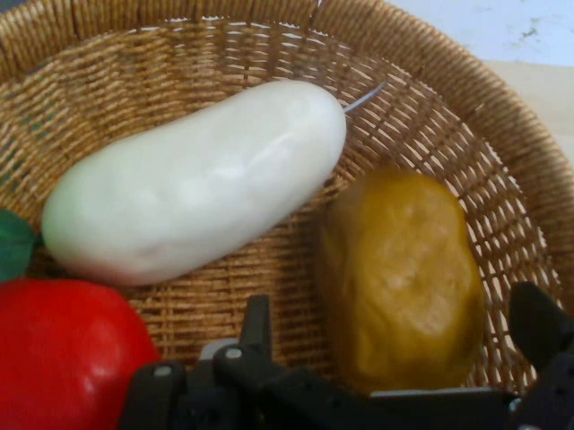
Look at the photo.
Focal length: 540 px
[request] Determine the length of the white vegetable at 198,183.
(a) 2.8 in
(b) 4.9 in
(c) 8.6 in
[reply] b
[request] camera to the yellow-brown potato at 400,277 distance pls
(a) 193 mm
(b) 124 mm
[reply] a
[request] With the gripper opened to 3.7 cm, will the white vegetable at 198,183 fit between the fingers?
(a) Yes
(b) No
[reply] b
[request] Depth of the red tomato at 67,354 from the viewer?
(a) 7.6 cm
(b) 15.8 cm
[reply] b
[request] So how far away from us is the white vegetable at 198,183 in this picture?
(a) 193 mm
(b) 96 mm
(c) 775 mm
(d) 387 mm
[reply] a
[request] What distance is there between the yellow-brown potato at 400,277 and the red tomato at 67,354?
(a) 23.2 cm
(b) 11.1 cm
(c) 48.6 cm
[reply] b
